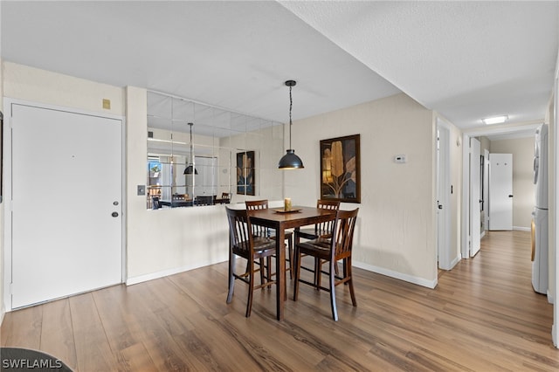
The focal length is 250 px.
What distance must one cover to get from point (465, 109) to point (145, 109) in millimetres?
3957

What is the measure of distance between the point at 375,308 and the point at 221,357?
1.56 m

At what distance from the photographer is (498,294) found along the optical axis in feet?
9.41

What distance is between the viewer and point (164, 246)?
11.4ft

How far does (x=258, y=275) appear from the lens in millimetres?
3490

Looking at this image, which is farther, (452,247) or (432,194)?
(452,247)

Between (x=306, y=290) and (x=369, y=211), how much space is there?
4.88 ft

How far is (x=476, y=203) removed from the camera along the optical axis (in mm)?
4418

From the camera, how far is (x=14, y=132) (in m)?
2.56

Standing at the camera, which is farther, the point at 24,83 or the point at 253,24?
the point at 24,83

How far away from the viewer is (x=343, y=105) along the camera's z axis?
3846 mm

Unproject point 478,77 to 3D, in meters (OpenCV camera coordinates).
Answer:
(1.68, -0.92, 2.15)

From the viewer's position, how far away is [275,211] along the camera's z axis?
126 inches

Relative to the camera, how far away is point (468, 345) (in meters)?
2.00

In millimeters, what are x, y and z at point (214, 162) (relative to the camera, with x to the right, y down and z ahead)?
(-1022, -364, 3996)

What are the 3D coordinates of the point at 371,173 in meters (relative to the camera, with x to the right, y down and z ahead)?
(1.33, -0.18, 3.68)

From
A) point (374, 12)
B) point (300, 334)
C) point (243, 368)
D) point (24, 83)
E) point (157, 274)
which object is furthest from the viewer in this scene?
point (157, 274)

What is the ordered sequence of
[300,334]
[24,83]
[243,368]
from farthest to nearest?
[24,83], [300,334], [243,368]

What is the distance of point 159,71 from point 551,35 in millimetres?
3207

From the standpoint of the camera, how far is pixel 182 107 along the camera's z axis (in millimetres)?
3738

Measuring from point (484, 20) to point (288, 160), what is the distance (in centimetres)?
215

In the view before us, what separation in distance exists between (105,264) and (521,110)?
17.5 feet

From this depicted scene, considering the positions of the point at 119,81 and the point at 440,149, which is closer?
the point at 119,81
